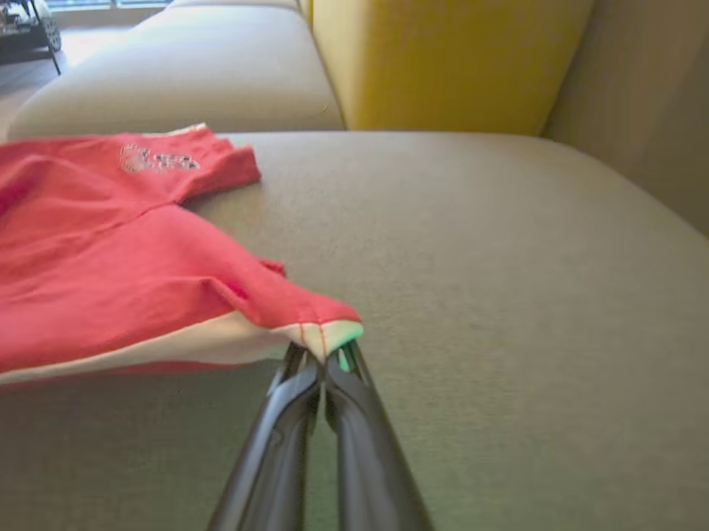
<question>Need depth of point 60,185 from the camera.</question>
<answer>0.254 metres</answer>
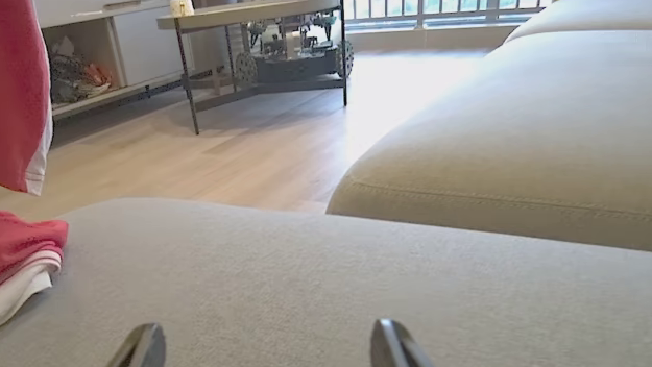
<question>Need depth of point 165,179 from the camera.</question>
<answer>1.816 metres</answer>
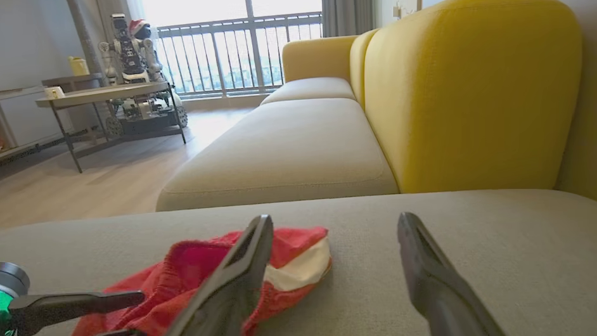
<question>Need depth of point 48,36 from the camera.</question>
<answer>3.159 metres</answer>
